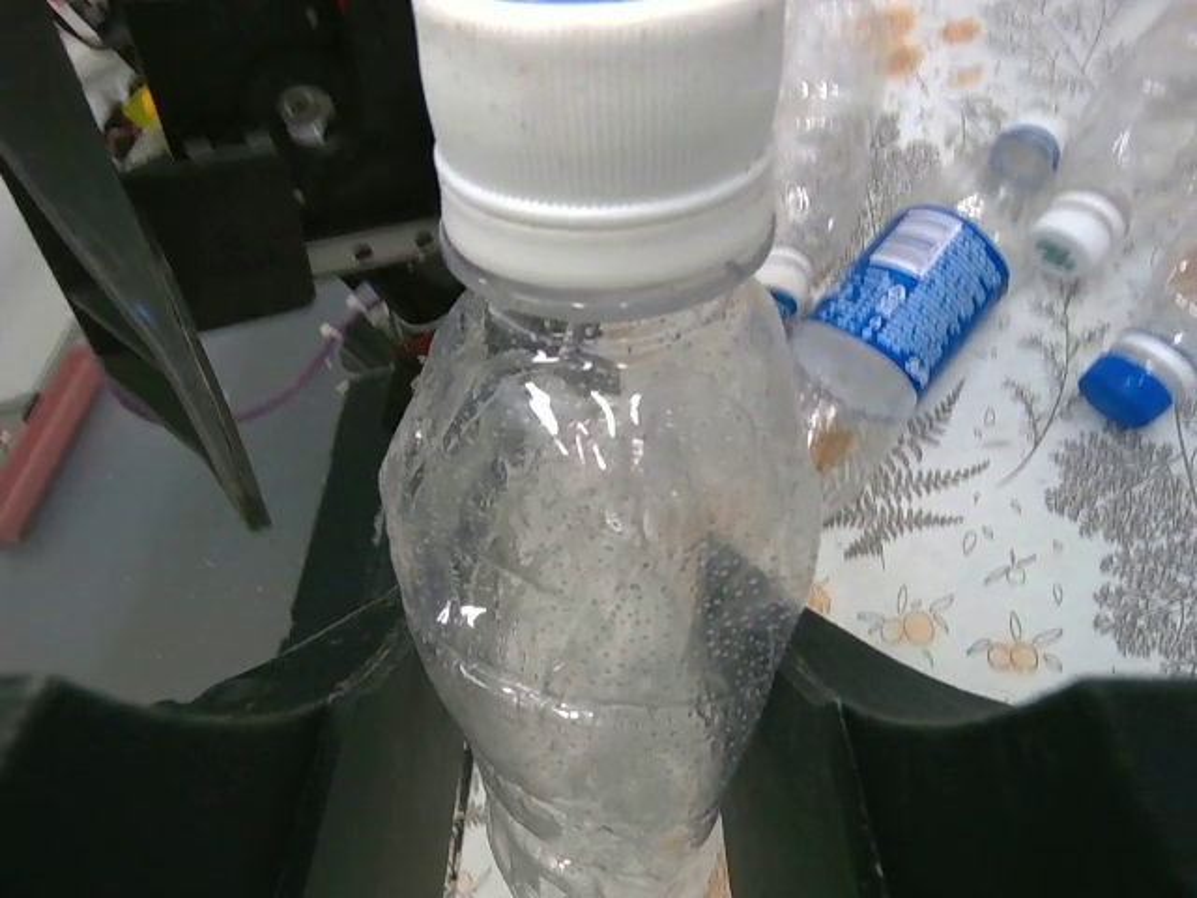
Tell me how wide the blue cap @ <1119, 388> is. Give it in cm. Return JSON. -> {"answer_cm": 2.9}
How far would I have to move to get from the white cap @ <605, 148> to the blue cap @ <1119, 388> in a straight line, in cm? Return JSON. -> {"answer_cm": 28.8}
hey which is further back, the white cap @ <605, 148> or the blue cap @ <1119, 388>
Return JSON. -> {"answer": "blue cap"}
